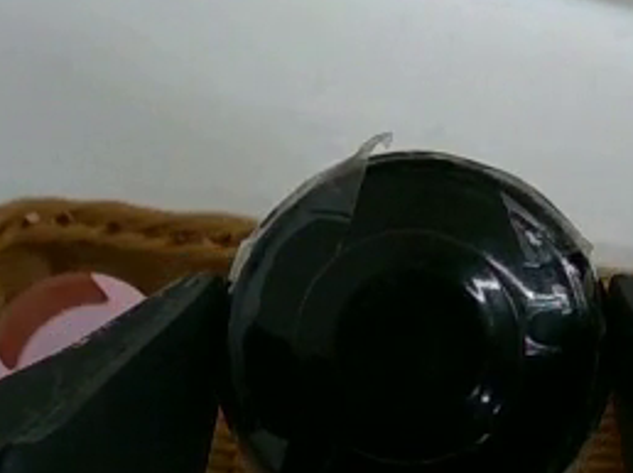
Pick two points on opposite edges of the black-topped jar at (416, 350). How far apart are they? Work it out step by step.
Actual span ≈ 5.0 cm
Endpoints: (229, 350), (597, 350)
Span in the image = 597 − 229 = 368 px
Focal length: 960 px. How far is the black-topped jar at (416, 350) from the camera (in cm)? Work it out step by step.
Depth = focal length × actual span / span in the image = 960 × 5.0 / 368 = 13.0 cm
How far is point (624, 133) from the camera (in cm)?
48.0
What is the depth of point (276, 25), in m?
0.45
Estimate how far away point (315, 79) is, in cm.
44.2
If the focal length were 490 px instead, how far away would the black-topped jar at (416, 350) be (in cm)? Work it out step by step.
Depth = focal length × actual span / span in the image = 490 × 5.0 / 368 = 6.7 cm
